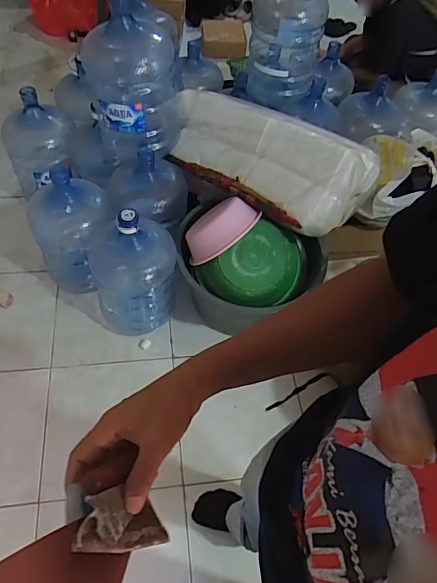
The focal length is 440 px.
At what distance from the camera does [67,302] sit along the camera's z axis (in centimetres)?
160.4

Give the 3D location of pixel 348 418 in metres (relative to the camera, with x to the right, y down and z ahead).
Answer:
(0.103, 0.100, 0.357)

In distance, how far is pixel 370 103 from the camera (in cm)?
181.9

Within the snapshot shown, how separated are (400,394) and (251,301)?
1014mm

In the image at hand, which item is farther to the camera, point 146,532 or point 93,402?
point 93,402

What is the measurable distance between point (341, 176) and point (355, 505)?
1.036 meters

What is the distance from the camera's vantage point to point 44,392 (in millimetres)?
1415

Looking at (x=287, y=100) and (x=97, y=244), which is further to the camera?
(x=287, y=100)

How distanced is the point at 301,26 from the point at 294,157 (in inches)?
22.39

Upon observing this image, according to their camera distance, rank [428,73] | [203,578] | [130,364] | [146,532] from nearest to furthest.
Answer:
[146,532] < [203,578] < [130,364] < [428,73]

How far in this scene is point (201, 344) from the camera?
1584mm

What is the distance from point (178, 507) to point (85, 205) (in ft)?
3.177

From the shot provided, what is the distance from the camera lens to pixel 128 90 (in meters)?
1.298

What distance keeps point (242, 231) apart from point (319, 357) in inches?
34.36

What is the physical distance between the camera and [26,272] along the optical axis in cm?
169.7

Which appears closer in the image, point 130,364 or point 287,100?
point 130,364

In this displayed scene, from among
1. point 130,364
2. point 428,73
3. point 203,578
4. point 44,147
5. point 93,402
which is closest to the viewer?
point 203,578

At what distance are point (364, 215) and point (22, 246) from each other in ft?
4.289

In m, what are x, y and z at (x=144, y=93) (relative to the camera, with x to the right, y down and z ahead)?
(-0.226, -0.604, 1.323)

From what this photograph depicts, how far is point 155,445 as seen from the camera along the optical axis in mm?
414

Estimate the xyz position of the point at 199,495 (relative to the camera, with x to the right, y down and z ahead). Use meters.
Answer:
(-0.057, 0.592, 1.313)

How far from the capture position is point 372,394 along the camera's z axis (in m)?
0.340

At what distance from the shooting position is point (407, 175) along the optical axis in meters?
1.431
